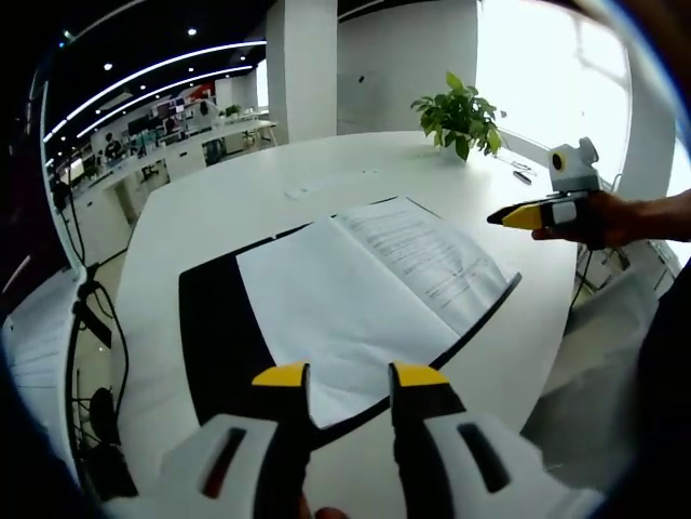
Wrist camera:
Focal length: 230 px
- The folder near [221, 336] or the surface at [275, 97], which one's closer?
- the folder near [221, 336]
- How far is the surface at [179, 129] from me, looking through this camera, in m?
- 2.72 metres
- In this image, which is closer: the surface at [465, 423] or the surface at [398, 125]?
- the surface at [465, 423]
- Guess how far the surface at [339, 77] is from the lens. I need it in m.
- 2.77 metres
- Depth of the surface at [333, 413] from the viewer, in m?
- 0.18 metres
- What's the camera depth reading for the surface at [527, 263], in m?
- 0.33 metres
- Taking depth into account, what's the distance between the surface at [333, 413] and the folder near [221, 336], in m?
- 0.16 metres
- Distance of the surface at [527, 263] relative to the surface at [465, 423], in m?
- 0.42 metres
